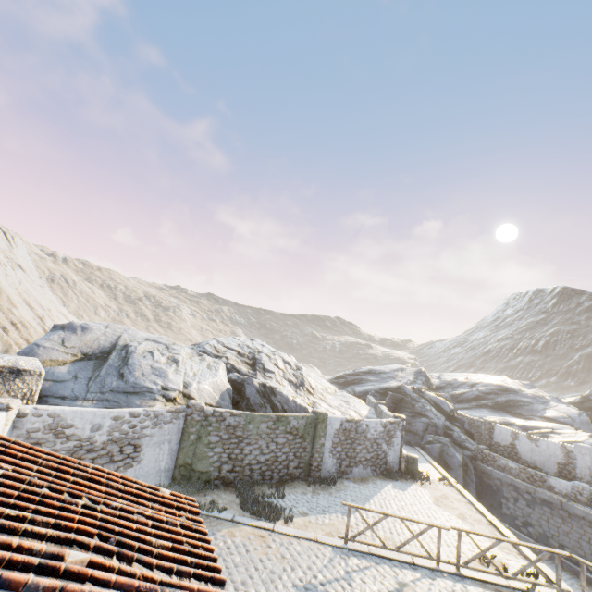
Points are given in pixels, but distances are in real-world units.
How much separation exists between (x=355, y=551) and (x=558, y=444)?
18018mm

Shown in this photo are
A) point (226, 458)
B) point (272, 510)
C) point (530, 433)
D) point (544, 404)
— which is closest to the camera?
point (272, 510)

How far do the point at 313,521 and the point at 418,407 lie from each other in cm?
1824

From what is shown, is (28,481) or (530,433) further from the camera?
(530,433)

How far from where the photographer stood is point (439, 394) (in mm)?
33250

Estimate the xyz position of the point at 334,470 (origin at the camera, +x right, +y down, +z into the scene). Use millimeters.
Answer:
(1966, 8928, 15156)

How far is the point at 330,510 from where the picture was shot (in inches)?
468

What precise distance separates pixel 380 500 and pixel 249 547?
715cm

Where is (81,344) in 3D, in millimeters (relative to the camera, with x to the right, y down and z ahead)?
(-10642, 2414, 14711)

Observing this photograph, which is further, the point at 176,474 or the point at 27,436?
the point at 176,474

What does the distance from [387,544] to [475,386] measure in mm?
30713

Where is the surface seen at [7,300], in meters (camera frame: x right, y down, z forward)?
(-27.62, 0.40, 28.38)

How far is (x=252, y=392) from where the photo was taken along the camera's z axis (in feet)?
55.4

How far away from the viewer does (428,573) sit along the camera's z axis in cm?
905

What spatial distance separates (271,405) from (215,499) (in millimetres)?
5852

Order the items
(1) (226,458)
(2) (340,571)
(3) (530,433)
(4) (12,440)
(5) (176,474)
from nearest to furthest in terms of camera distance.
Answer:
(4) (12,440), (2) (340,571), (5) (176,474), (1) (226,458), (3) (530,433)

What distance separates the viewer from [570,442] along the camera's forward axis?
22.1 meters

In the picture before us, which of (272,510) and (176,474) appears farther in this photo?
(176,474)

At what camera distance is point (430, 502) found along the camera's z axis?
46.3 feet

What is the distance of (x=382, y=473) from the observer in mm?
16688

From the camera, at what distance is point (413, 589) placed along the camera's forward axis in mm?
8250

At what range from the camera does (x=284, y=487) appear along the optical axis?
1275 centimetres

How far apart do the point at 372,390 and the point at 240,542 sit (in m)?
23.4
